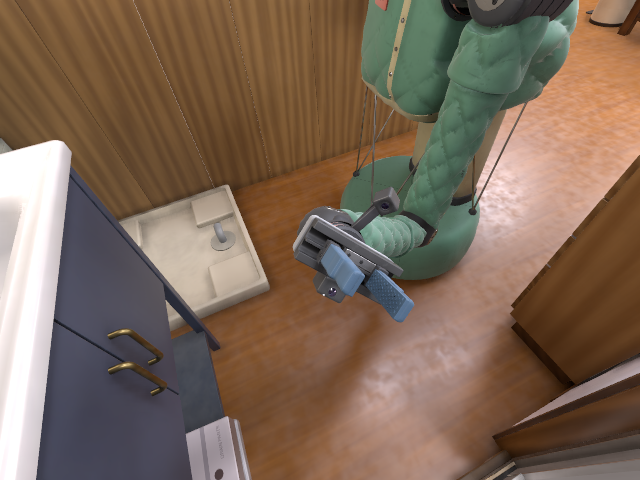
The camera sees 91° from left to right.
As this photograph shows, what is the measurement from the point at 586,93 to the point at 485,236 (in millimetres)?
1454

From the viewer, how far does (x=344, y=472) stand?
0.841 meters

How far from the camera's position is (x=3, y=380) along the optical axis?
0.847 ft

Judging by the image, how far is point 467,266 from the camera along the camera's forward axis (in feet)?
3.998

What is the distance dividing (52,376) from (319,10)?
53.27 inches

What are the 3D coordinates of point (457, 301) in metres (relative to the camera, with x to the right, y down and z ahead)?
(0.493, 0.221, 1.129)

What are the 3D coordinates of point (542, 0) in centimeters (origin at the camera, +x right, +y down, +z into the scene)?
(32.9, -35.5, 46.6)

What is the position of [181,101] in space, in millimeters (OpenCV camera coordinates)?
(-529, -529, 1203)

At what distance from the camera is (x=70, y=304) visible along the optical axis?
37.0cm

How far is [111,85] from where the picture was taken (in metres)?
1.077

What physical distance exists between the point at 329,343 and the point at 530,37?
929 mm

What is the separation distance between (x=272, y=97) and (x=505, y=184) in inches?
44.97

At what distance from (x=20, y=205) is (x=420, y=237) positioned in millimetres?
744

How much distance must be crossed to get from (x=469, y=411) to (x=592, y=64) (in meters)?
2.566

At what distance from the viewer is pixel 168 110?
1.206 meters

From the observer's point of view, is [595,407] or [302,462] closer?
[595,407]

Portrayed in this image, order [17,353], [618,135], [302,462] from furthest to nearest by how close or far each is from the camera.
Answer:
[618,135] > [302,462] > [17,353]

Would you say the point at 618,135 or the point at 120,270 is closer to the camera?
the point at 120,270

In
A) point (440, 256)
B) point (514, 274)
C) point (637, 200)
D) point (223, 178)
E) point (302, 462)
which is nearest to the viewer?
point (637, 200)

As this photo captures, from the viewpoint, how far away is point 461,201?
1110mm

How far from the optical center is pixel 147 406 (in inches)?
17.79

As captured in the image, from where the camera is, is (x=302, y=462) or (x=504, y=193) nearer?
(x=302, y=462)

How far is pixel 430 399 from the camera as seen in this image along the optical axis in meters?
0.937
